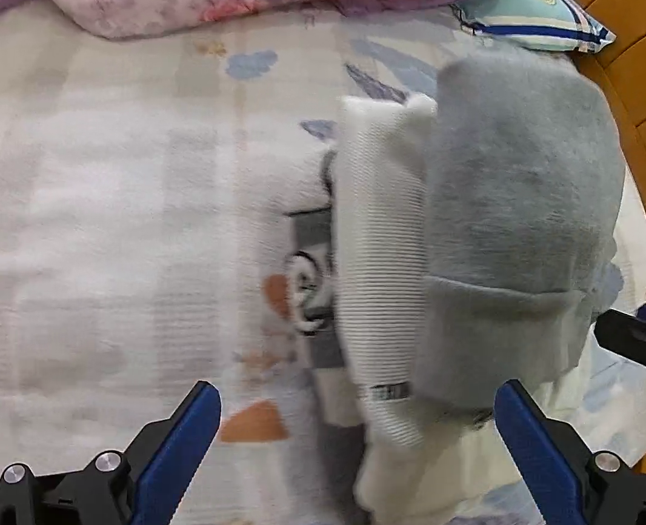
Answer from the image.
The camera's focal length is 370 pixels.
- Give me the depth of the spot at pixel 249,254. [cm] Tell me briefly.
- About 34.5 cm from the camera.
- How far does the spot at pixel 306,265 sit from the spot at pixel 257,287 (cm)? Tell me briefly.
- ~7.1 cm
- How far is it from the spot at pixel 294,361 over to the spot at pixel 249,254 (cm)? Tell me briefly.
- 10.6 cm or so.
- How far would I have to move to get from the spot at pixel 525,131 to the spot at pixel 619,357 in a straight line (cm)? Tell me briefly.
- roughly 48.9 cm
